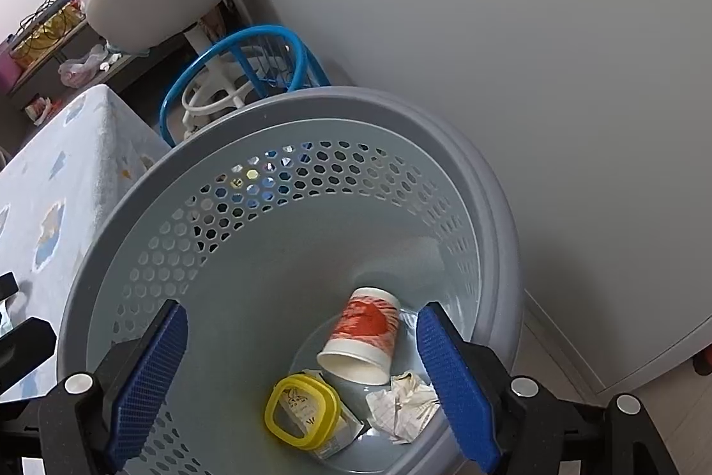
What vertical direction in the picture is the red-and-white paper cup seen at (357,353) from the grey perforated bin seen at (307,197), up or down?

Down.

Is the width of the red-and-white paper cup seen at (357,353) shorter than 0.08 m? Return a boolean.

True

